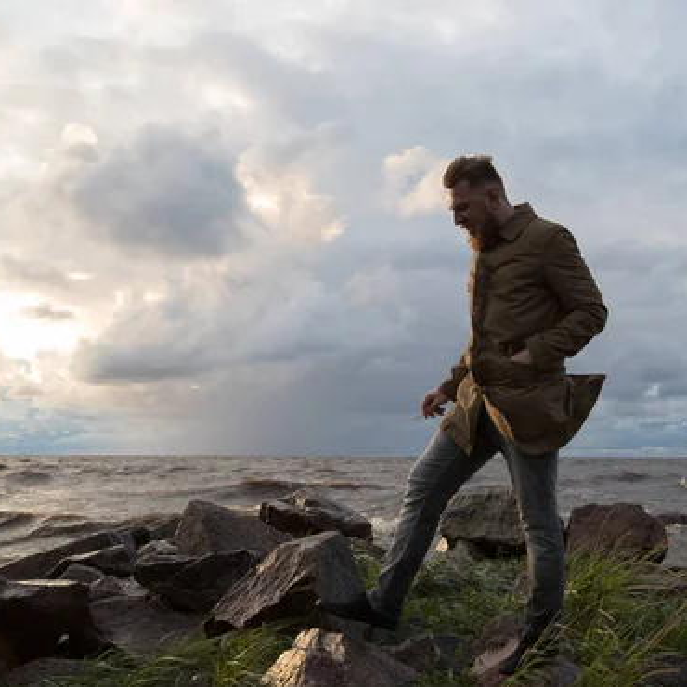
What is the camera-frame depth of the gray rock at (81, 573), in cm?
747.3
